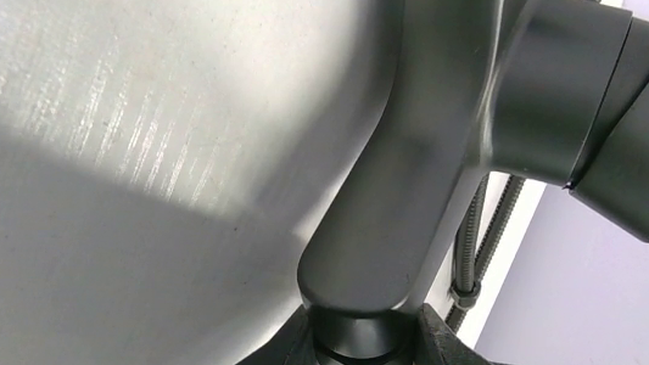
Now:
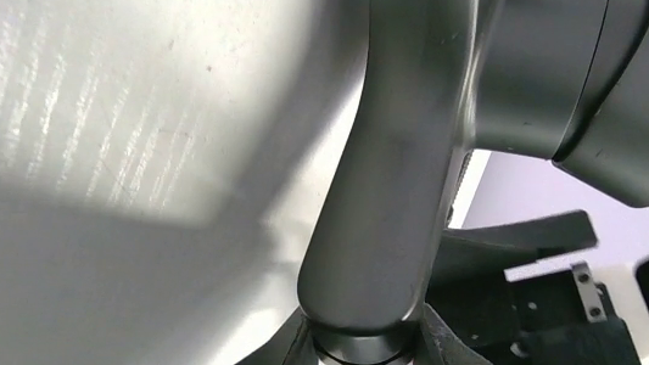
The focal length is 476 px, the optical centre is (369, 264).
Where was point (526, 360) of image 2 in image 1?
out of view
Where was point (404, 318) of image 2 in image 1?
moved
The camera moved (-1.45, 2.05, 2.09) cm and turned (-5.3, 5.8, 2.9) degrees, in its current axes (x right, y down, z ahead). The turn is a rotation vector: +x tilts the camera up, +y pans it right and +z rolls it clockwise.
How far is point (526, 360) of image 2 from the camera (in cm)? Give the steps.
In image 1: out of view, so can't triangulate
Estimated depth ~ 24.3 cm
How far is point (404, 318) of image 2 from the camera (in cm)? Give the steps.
In image 1: it moved, so can't triangulate
Estimated depth ~ 10.9 cm
